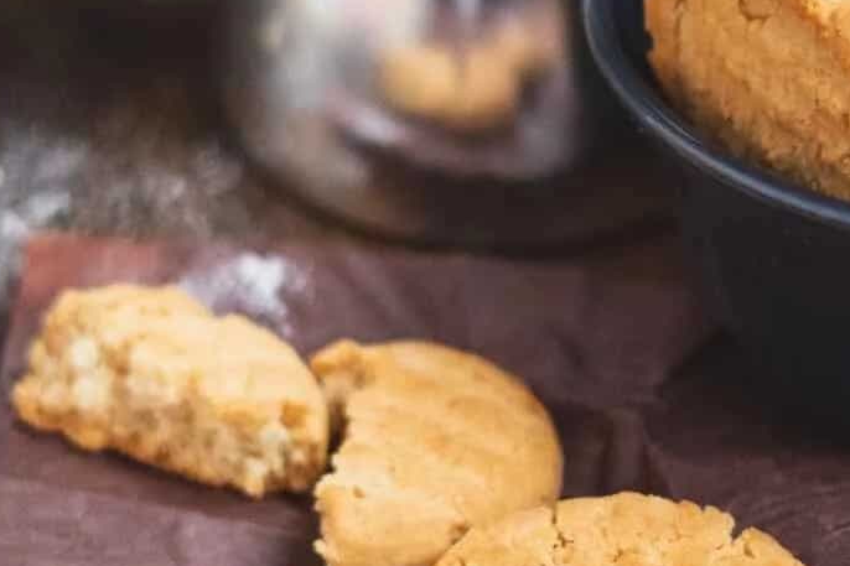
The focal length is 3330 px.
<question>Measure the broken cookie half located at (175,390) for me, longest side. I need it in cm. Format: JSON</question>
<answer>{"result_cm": 5.0}</answer>
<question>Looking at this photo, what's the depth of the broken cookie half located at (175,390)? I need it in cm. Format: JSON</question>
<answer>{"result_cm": 52.8}</answer>
